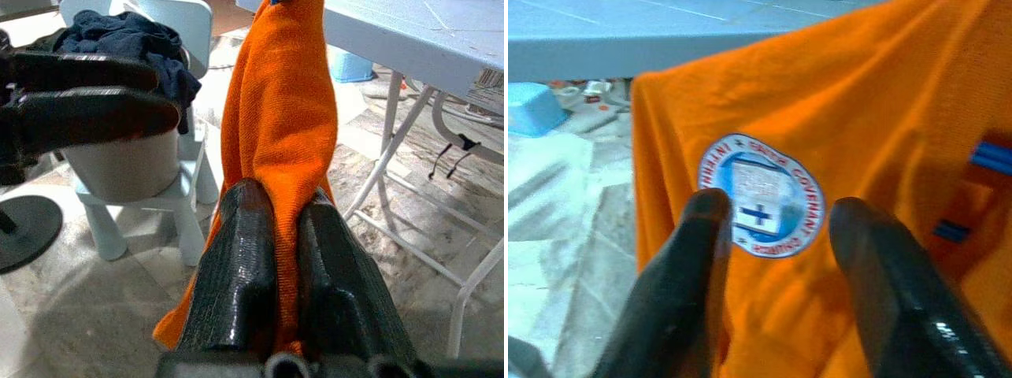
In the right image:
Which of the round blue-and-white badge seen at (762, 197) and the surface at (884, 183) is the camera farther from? The round blue-and-white badge seen at (762, 197), it's more distant.
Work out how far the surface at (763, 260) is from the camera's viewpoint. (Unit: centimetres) Close to 21.0 centimetres.
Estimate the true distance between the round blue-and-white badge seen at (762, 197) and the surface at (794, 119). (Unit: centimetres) Estimated: 5.5 centimetres.
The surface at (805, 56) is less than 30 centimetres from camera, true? Yes
